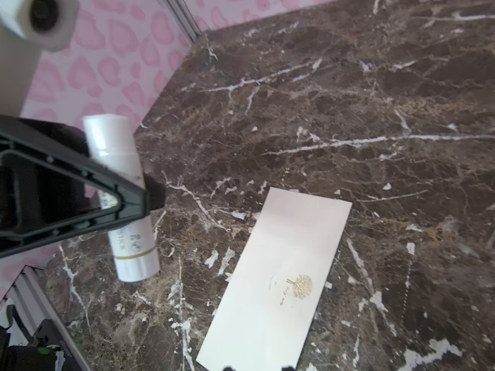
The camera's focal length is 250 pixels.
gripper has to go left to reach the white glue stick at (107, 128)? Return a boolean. true
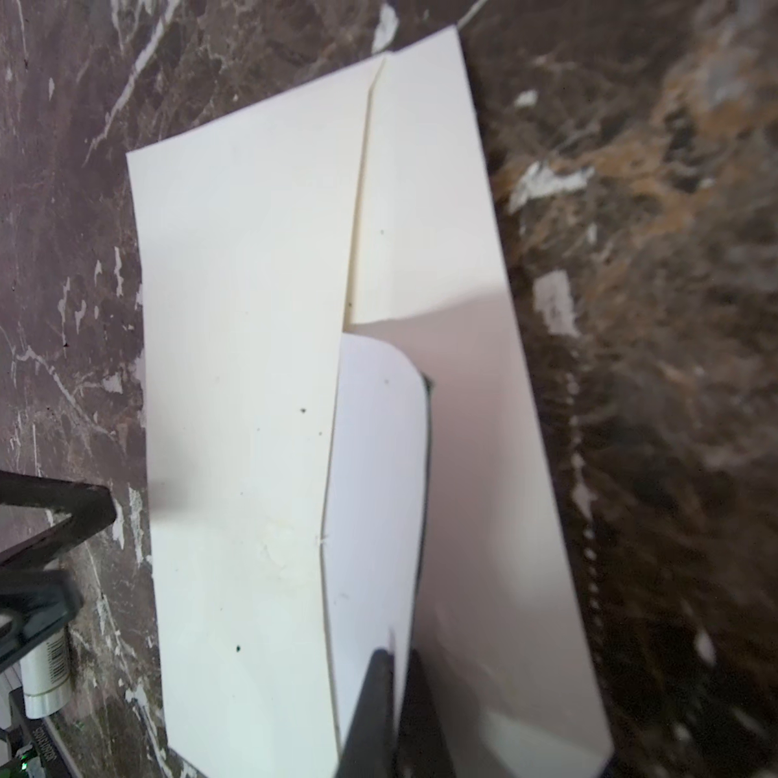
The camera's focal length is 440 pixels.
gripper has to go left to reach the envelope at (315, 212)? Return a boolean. true
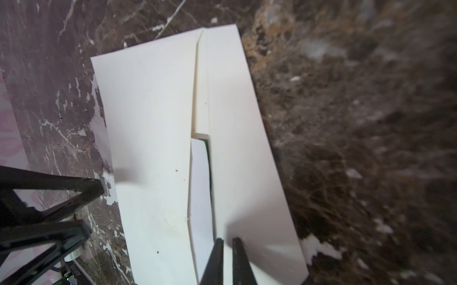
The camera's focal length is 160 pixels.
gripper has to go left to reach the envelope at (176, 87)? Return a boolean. true
